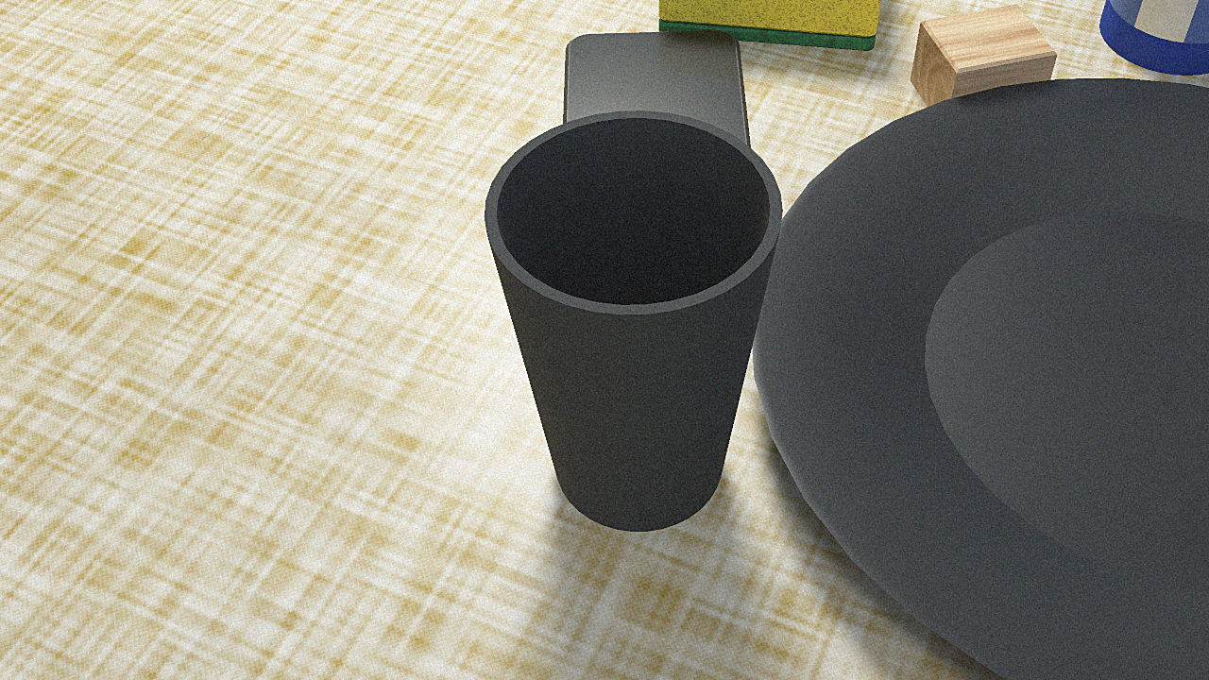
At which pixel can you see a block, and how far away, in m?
[979, 54], 0.472 m

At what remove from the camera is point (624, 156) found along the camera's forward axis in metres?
0.34

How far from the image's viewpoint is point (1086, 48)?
0.52 m

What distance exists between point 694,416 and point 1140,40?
0.939 ft

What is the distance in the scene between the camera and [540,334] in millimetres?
312

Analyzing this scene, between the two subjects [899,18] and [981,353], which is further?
[899,18]

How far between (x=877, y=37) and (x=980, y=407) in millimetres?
195

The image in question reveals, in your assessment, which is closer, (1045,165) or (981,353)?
(981,353)

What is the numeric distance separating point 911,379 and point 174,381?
23.4 cm

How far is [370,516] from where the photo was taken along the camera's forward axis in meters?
0.38

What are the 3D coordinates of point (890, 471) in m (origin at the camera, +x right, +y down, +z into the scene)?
(0.082, 0.038, 0.374)

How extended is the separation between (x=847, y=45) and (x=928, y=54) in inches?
1.71

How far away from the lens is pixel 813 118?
1.631 ft

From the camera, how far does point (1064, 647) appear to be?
33.2 cm

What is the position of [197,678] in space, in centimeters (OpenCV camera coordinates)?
(-10.9, 9.1, 35.1)

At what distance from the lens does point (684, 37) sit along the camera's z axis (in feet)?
1.71

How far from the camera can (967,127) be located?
0.47 meters

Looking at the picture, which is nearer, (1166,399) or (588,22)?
(1166,399)
